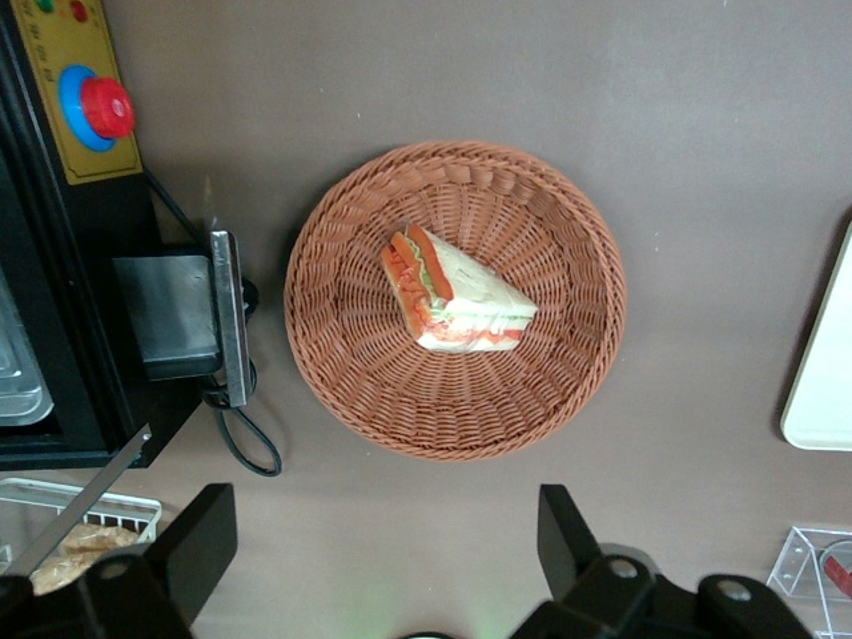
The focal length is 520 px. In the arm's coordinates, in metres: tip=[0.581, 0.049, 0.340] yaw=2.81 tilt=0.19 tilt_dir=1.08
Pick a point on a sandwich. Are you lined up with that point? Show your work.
Sandwich: pixel (453, 297)
Where the gripper would land: (420, 287)
Offset right in the image ≈ 0.024 m
Offset up in the image ≈ 0.002 m
Image right, in the arm's axes = (cos(yaw), sin(yaw)) = (cos(2.81), sin(2.81)) = (-0.946, 0.326)
Image up, in the arm's axes = (-sin(yaw), cos(yaw)) = (-0.326, -0.946)
Move = offset right · image right + offset up · image up = 0.024 · (-0.946, 0.326) + 0.002 · (-0.326, -0.946) = (-0.023, 0.006) m
Goal = tip + move = (0.581, 0.049) + (-0.023, 0.006) = (0.558, 0.055) m
Distance to move = √((-0.023)² + 0.006²) = 0.024 m
Lined up (within 0.02 m)? 0.024 ≥ 0.02, so no
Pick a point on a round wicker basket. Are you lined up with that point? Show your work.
Round wicker basket: pixel (349, 226)
Where the gripper would land: (420, 287)
Offset right in the image ≈ -0.064 m
Offset up in the image ≈ 0.033 m
Image right, in the arm's axes = (cos(yaw), sin(yaw)) = (cos(2.81), sin(2.81)) = (-0.946, 0.326)
Image up, in the arm's axes = (-sin(yaw), cos(yaw)) = (-0.326, -0.946)
Move = offset right · image right + offset up · image up = -0.064 · (-0.946, 0.326) + 0.033 · (-0.326, -0.946) = (0.050, -0.052) m
Goal = tip + move = (0.581, 0.049) + (0.050, -0.052) = (0.631, -0.003) m
Distance to move = √(0.050² + (-0.052)²) = 0.072 m
Lined up (within 0.02 m)? 0.072 ≥ 0.02, so no
